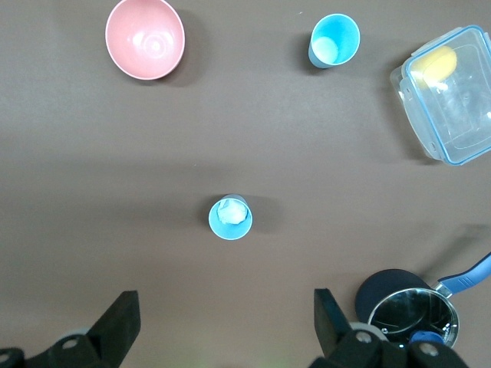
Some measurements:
[INFO] fingertips to the pale blue cup at 230,218 along approach axis: 412 mm
